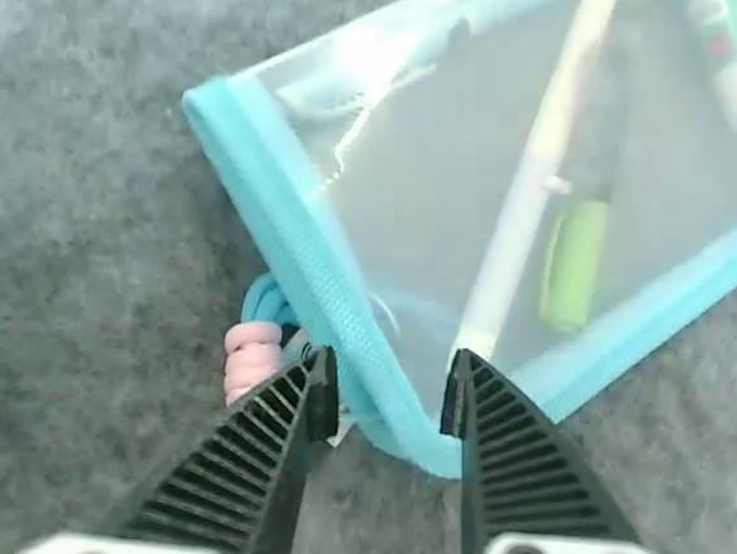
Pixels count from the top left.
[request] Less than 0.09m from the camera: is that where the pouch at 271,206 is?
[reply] no
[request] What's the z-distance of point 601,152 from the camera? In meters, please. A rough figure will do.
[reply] 0.17m or so.
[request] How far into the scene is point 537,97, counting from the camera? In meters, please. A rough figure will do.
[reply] 0.17m or so.
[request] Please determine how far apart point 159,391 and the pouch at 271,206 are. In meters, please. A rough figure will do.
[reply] I'd say 0.07m.
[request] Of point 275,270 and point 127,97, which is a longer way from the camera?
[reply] Point 127,97, by depth.
